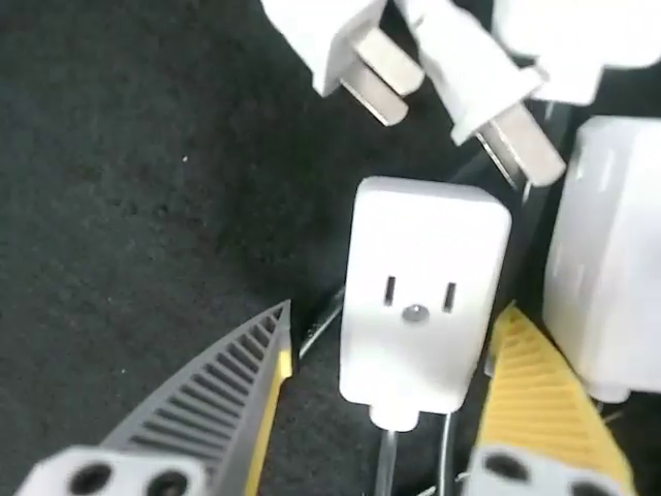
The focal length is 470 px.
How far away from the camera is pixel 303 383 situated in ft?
0.502

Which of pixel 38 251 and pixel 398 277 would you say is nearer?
pixel 398 277

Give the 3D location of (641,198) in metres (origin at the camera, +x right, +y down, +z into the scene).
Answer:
(0.060, -0.010, 0.090)

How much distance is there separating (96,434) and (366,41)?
17.1 cm

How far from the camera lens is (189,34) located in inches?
5.28

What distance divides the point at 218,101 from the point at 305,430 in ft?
0.357

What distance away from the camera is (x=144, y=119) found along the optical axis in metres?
0.143

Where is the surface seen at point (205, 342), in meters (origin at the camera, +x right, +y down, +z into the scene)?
(-0.043, 0.031, 0.159)

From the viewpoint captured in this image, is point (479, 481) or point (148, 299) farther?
point (148, 299)

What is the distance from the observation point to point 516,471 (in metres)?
0.075

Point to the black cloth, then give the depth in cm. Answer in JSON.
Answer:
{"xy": [124, 155], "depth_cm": 14.8}

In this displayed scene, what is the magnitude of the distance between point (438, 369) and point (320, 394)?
5.0 centimetres

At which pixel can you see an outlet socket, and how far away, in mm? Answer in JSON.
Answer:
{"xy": [423, 258], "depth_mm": 109}

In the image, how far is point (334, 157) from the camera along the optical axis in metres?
0.133

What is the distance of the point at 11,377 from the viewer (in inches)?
7.18

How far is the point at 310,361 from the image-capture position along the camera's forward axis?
0.150m

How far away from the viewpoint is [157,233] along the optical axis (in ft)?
0.499

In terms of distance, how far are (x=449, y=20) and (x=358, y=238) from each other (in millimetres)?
53
